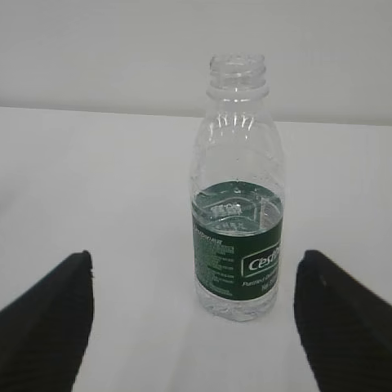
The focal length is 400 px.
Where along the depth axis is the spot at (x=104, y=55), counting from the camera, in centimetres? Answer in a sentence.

The z-distance from the camera to the spot at (x=104, y=55) is 55.2 cm.

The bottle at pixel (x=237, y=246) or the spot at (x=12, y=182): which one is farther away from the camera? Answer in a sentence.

For the bottle at pixel (x=237, y=246) versus the spot at (x=12, y=182), the deeper object is the spot at (x=12, y=182).

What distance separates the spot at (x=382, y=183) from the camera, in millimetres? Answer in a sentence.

The spot at (x=382, y=183) appears at a camera distance of 425 mm.

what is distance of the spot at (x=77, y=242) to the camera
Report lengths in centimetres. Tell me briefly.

The spot at (x=77, y=242) is at a depth of 37.8 cm.

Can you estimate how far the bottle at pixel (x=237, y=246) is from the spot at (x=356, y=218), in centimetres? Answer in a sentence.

The Euclidean distance from the spot at (x=356, y=218) to the bottle at pixel (x=237, y=246) measures 18.0 cm.

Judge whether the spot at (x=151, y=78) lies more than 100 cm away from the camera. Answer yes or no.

no

